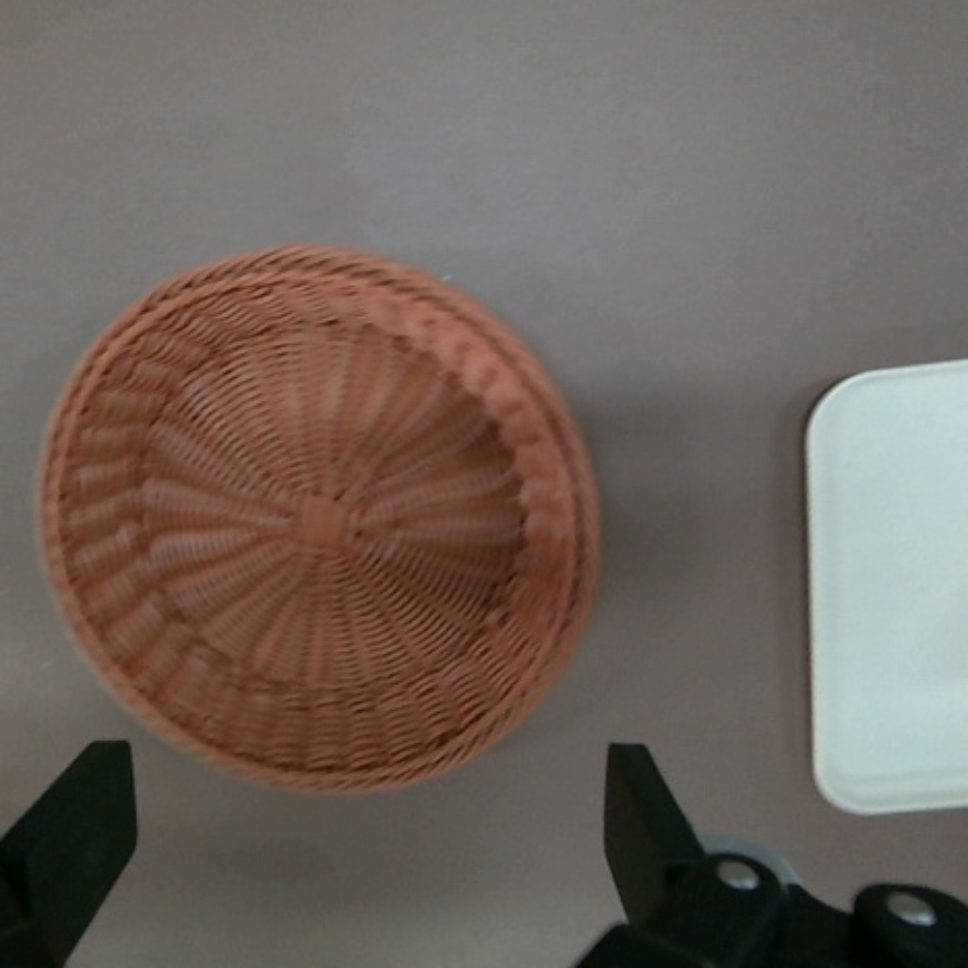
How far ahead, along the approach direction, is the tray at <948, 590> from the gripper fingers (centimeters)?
28.3 centimeters

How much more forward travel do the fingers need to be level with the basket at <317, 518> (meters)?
0.293 meters

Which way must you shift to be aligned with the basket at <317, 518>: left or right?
Left

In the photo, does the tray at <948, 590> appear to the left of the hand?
No

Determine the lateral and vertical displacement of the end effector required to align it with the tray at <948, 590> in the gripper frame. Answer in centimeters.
Right: 30.5 centimeters, down: 4.9 centimeters

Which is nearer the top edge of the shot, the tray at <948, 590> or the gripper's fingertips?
The tray at <948, 590>

